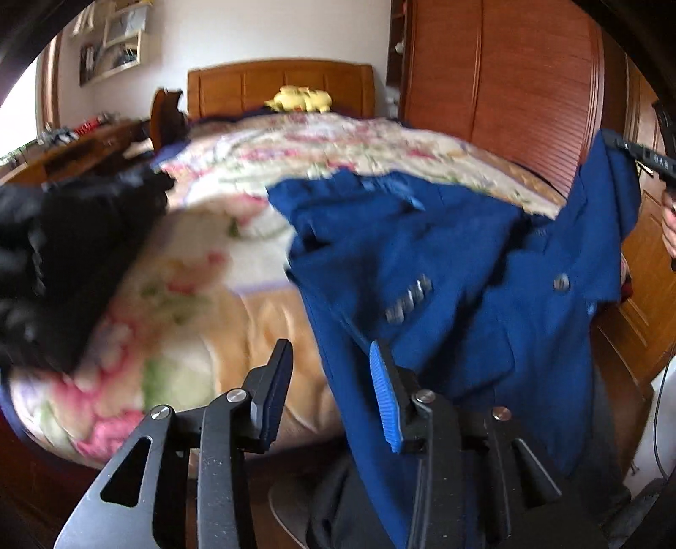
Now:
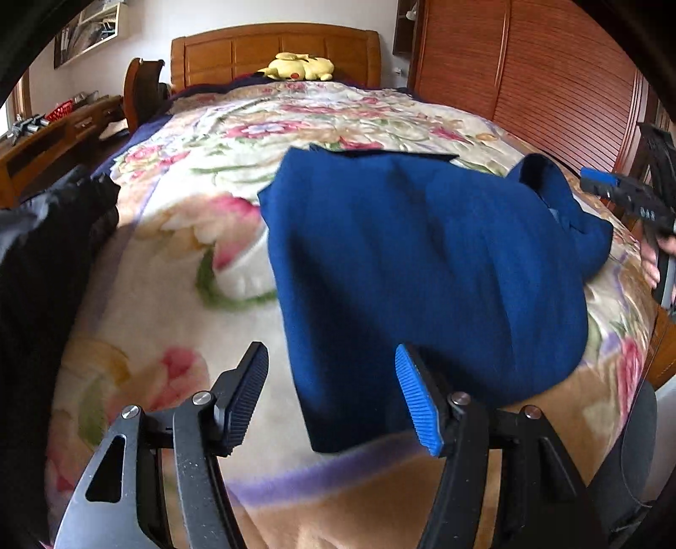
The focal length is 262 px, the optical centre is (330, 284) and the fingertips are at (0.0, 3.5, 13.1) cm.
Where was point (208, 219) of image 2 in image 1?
[234, 204]
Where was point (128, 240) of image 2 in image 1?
[176, 216]
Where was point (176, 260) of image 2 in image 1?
[214, 223]
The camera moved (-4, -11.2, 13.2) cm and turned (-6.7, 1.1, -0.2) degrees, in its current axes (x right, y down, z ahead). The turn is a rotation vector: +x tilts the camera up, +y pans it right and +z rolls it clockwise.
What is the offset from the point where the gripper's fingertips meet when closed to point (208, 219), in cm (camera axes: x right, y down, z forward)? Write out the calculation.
Match in image 1: (234, 204)
Lens distortion: too large to triangulate
Depth by eye ≈ 25.4 cm
Right of the camera ≈ -13.2 cm
Down from the camera ≈ -7.0 cm
From the fingertips = (right, down, depth) - fingertips = (-13.2, -7.0, 25.4) - (0.0, 3.5, 13.1) = (-13.2, -10.5, 12.3) cm
Would the fingertips close on that exact spot? no
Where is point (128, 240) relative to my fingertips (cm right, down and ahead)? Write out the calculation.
Match in image 1: (176, 216)
Lens distortion: too large to triangulate
Depth by eye ≈ 22.9 cm
Right of the camera ≈ -23.0 cm
Down from the camera ≈ -5.0 cm
From the fingertips = (right, down, depth) - fingertips = (-23.0, -5.0, 22.9) - (0.0, 3.5, 13.1) = (-23.0, -8.5, 9.8) cm
Would the fingertips close on that exact spot? no
